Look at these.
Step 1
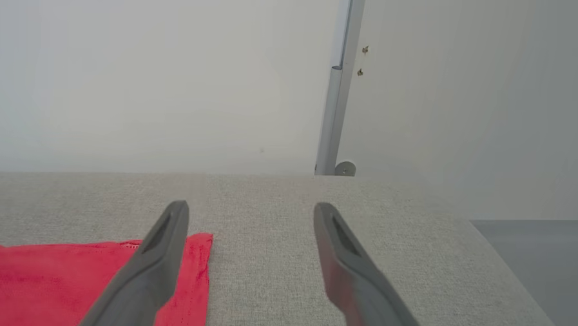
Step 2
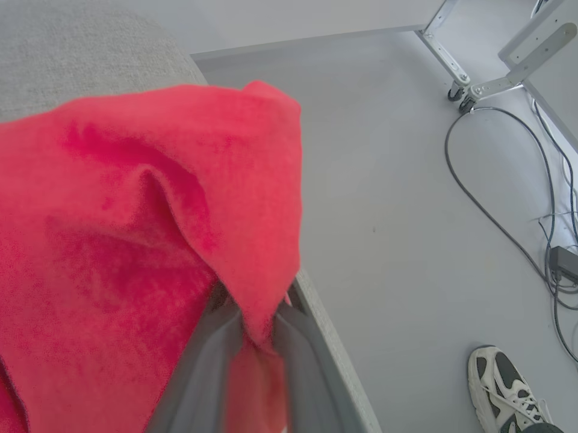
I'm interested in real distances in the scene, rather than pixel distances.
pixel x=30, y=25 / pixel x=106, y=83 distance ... 3.8 inches
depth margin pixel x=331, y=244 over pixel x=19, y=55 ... 12.0 inches
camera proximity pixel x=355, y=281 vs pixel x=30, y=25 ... pixel x=30, y=25
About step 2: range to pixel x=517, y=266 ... 24.5 inches
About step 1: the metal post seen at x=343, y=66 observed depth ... 21.6 inches
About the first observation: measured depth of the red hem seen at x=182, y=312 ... 8.4 inches
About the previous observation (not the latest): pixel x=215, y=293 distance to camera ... 9.3 inches
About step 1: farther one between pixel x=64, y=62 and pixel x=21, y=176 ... pixel x=64, y=62
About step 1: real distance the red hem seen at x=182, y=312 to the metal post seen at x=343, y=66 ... 18.0 inches
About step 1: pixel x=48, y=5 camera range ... 16.2 inches
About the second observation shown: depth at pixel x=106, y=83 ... 8.8 inches
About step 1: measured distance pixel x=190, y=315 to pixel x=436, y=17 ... 23.0 inches
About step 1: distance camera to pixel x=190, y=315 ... 8.4 inches
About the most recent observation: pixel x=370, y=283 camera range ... 20.0 inches
